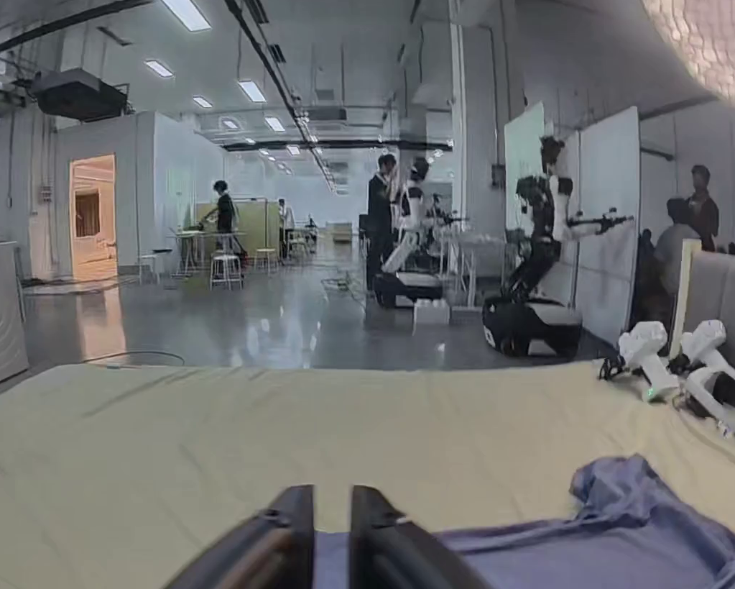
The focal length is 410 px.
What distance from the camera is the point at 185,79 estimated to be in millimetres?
6353

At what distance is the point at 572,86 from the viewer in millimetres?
6032

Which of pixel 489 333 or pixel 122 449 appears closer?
pixel 122 449

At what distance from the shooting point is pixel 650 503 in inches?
17.61

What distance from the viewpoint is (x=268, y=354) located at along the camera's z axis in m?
2.685

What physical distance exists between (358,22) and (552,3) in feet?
11.265

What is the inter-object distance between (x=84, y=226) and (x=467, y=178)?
659.3 centimetres

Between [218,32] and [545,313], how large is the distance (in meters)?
6.344

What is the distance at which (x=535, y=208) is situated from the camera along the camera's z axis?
2.703m

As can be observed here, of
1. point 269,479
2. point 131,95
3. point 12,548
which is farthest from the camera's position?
point 131,95

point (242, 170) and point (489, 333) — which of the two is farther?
point (242, 170)

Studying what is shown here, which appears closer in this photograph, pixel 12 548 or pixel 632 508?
pixel 12 548

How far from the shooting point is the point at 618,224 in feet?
8.011

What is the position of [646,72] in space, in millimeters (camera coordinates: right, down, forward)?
(5299, -4224, 5813)

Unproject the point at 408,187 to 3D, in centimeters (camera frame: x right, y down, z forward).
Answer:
(41.7, -107.6, 400.3)

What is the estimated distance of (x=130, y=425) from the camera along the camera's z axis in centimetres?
67.6

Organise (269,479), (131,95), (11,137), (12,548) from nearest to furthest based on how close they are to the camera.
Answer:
(12,548), (269,479), (11,137), (131,95)

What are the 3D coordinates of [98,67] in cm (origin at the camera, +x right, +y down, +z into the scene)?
(-434.6, -387.9, 511.0)

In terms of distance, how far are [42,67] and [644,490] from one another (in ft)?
27.313

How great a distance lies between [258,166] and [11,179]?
177.00 inches

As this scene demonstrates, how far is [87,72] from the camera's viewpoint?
5.010 meters

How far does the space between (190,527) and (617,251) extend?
316.4cm

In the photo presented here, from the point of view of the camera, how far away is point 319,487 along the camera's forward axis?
1.785ft
